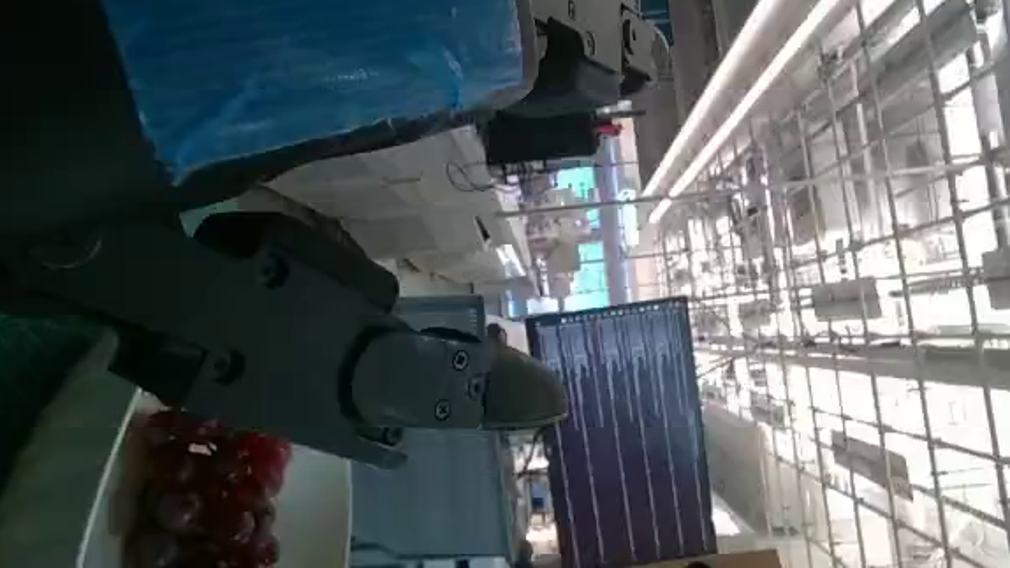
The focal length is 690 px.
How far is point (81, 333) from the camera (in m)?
0.281
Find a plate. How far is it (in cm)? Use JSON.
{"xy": [37, 542], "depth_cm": 20.3}
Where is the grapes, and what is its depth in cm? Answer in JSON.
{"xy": [197, 542], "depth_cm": 29.1}
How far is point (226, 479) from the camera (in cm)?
30.6
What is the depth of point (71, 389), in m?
0.251
